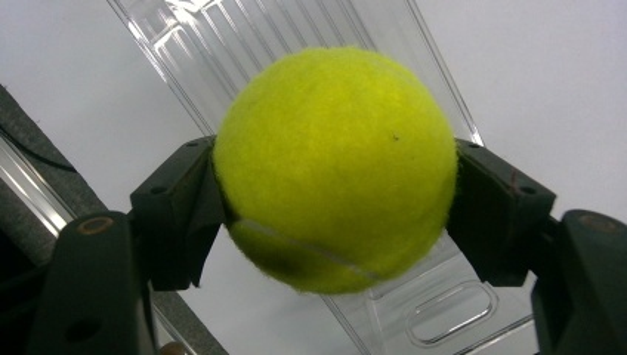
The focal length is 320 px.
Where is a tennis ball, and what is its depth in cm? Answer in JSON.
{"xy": [336, 156], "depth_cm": 7.3}
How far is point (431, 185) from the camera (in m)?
0.080
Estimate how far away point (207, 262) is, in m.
0.225
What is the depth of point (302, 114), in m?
0.077
